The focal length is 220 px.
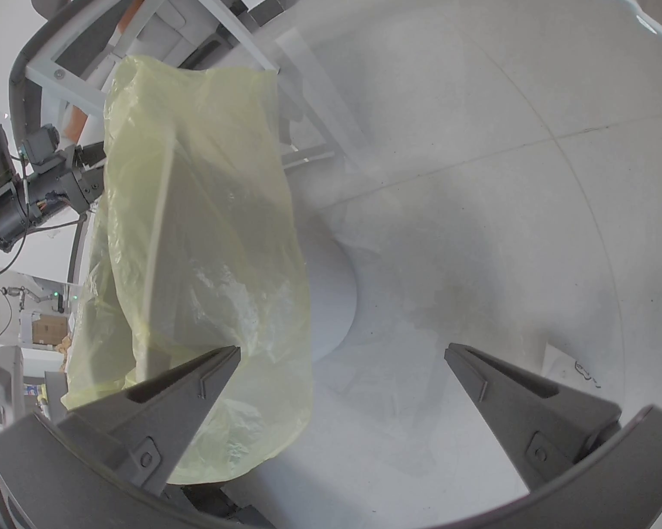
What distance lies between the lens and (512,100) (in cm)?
20.9

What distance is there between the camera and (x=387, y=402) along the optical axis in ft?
0.814

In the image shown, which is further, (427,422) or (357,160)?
(357,160)

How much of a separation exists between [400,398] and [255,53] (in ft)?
2.498

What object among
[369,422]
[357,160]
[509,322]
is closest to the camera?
[509,322]

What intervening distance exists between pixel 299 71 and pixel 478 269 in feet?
1.894

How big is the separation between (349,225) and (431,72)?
12.03 inches

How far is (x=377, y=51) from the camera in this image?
0.332 metres

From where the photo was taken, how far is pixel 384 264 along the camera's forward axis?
0.275 m

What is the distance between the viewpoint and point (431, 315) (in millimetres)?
242

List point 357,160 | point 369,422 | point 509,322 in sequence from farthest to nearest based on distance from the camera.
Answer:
point 357,160, point 369,422, point 509,322

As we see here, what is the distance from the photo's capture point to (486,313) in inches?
8.39

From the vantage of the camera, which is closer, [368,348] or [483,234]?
[483,234]

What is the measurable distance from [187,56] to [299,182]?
111.7cm

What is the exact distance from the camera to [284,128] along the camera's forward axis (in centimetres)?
40.6

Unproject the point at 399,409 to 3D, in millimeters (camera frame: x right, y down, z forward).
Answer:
(80, 177, 240)

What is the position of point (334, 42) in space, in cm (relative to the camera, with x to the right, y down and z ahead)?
(0.4, -55.1, 39.7)

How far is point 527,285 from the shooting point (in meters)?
0.194

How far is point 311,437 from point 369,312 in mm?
207

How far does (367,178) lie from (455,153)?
0.419 feet

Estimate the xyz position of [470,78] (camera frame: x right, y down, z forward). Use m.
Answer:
(0.222, -0.289, 0.241)

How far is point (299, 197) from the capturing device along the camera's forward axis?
0.353 metres
